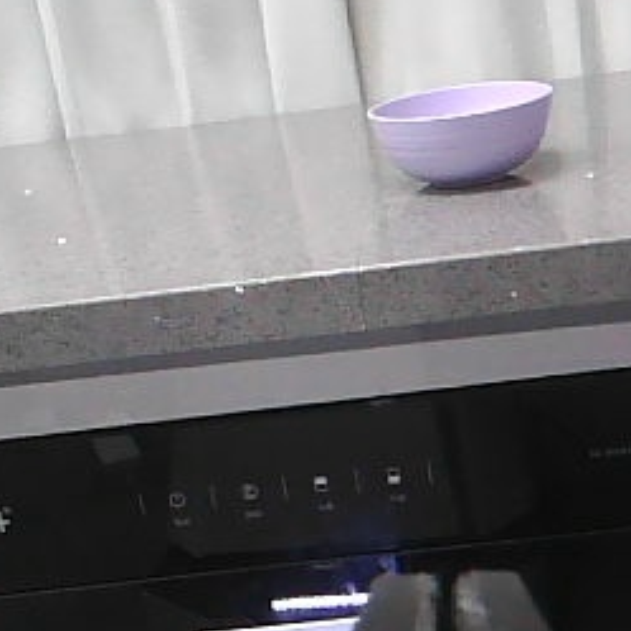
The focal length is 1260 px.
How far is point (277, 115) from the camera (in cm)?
135.5
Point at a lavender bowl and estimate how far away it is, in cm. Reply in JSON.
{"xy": [465, 133], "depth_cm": 85.4}
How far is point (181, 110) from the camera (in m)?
1.376
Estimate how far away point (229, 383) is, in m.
0.786
